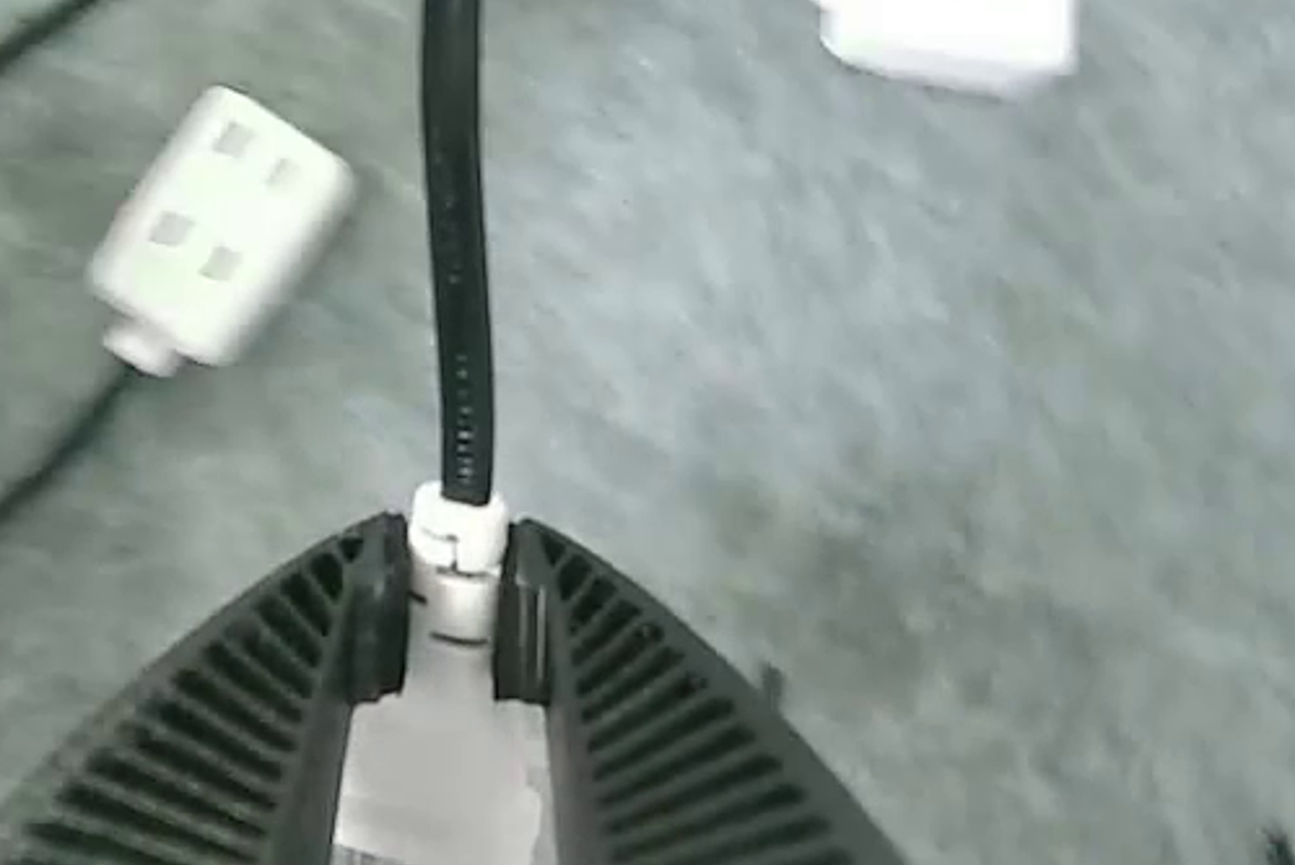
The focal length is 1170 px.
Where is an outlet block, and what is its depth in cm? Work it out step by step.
Location: (219, 229)
Edge pixels: (129, 361), (294, 125)
Size in pixels = sqrt((294 - 129)^2 + (361 - 125)^2) = 288 px
Physical size ≈ 5.8 cm
Depth = focal length * physical size / size in pixels = 1170 * 5.8 / 288 = 23.6 cm
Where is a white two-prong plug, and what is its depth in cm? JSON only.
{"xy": [432, 783], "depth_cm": 13.0}
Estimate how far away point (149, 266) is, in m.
0.23
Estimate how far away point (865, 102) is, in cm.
26.9
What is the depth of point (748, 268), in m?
0.26
